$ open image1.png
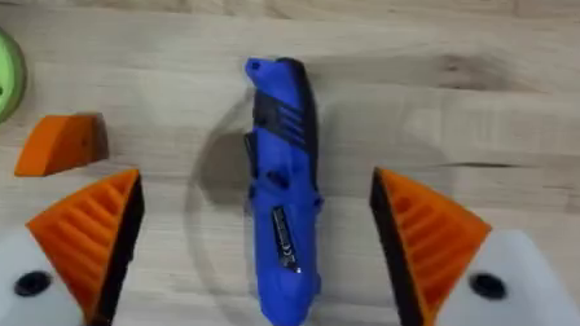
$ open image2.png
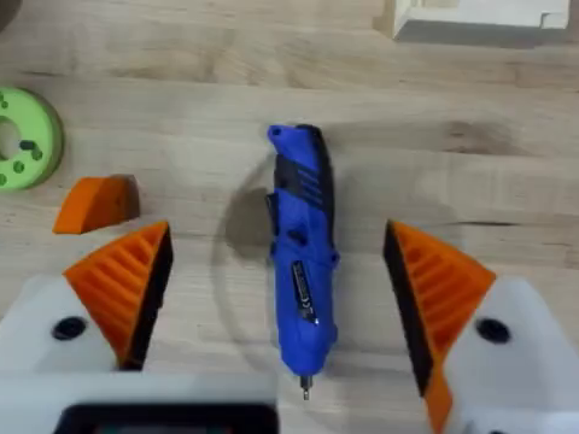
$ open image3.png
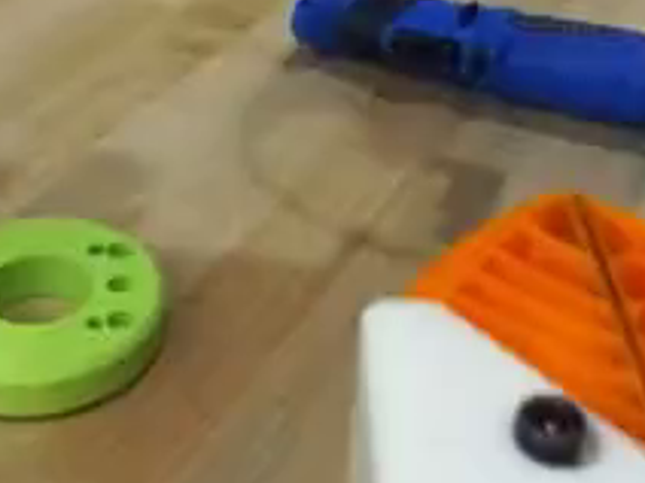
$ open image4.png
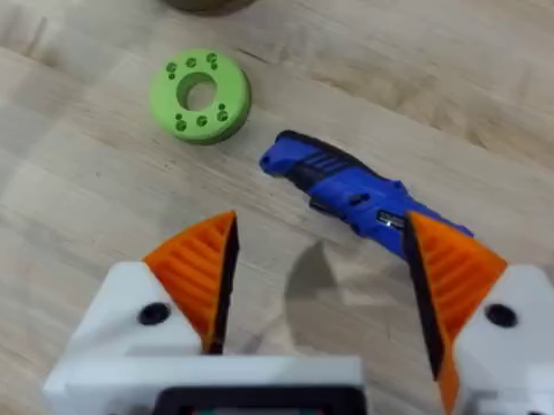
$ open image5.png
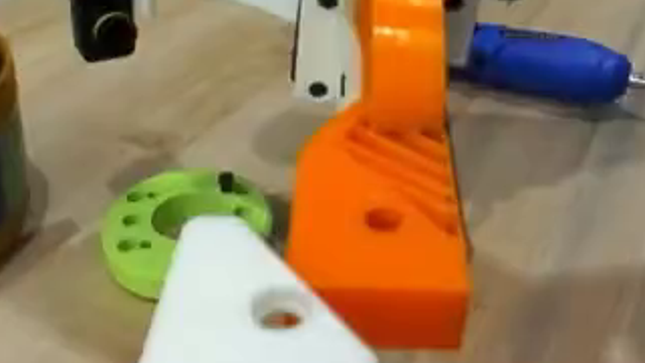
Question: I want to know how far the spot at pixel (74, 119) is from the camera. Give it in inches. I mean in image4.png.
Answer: 16.9

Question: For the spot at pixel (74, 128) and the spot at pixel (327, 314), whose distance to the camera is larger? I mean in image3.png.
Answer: spot at pixel (74, 128)

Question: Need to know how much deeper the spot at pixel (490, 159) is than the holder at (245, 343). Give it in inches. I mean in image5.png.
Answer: 13.7

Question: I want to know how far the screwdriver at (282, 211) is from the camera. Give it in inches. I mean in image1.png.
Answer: 13.4

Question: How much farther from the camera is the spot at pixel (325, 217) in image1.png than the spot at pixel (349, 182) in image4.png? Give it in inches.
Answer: 2.0

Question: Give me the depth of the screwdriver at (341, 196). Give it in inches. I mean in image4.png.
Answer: 13.2

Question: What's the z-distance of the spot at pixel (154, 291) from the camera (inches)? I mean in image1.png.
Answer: 15.2

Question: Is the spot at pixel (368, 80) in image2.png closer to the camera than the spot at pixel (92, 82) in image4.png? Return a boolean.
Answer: true

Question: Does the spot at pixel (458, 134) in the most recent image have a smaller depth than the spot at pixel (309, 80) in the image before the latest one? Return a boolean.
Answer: false

